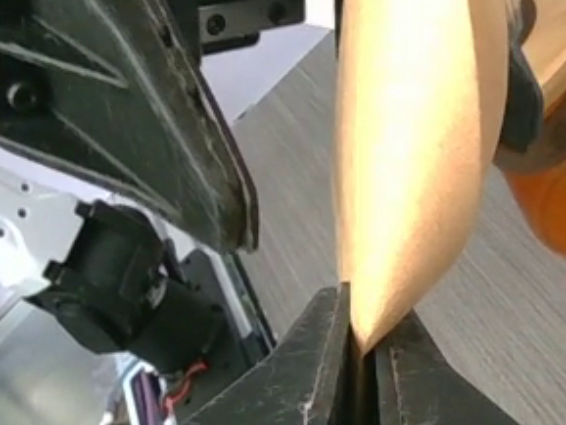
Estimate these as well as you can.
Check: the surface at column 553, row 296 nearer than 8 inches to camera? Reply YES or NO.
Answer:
NO
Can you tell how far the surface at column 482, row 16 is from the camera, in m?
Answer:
The surface at column 482, row 16 sits about 0.108 metres away.
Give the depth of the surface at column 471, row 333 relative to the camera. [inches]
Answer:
Estimated at 19.7 inches.
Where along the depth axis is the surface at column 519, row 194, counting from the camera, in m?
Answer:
Somewhere near 0.462 metres.
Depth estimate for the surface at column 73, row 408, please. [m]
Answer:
0.762 metres from the camera.
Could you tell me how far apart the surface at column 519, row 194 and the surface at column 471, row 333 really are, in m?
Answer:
0.093 metres
